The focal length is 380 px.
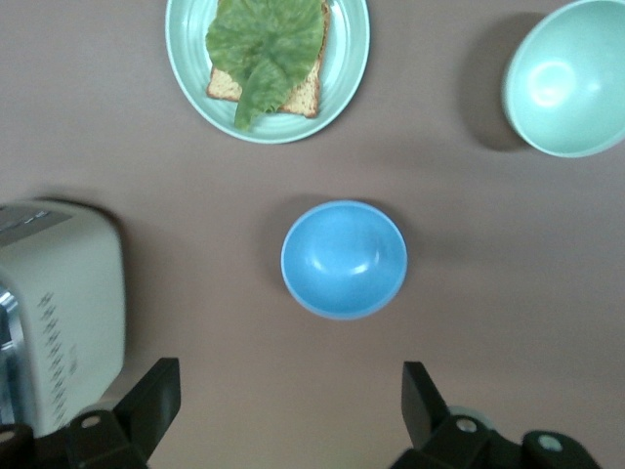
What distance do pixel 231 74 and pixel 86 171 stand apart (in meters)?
0.21

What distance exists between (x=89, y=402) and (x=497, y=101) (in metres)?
0.57

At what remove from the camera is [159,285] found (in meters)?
0.49

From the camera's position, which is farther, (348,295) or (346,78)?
(348,295)

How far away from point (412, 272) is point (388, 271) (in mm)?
50

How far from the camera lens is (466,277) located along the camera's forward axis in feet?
1.53

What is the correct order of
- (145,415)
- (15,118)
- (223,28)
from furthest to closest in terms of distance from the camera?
(15,118)
(223,28)
(145,415)

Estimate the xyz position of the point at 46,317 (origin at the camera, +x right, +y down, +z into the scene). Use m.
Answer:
(-0.240, 0.070, 0.334)

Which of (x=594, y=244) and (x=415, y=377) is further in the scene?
(x=594, y=244)

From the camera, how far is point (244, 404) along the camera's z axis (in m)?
0.54

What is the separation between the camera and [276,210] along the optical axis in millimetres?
452

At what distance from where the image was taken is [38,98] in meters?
0.42

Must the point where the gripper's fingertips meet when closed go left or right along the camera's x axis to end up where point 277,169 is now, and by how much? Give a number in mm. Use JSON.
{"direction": "left", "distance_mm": 33}

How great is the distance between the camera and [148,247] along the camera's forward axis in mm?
470

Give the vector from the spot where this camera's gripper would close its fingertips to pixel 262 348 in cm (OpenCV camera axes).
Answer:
(-6.2, 8.6, 34.7)

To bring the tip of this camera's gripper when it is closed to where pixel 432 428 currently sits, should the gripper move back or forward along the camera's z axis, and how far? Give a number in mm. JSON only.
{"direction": "back", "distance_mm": 52}

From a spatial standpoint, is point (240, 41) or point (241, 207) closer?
point (240, 41)

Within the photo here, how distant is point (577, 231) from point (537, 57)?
0.21 m

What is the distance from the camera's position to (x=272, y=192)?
44.4 cm

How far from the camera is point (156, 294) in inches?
19.34

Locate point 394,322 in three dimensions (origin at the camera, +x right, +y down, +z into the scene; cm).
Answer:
(10.2, 11.0, 49.2)

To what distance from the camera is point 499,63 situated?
38.9cm

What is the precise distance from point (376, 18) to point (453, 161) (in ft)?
0.56

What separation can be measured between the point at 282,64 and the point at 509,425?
559 millimetres

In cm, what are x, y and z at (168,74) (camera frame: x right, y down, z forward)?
(-15.8, -17.6, 40.5)

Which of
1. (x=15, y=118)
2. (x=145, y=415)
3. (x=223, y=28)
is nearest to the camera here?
(x=145, y=415)

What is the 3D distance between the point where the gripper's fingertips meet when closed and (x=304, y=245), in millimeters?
279
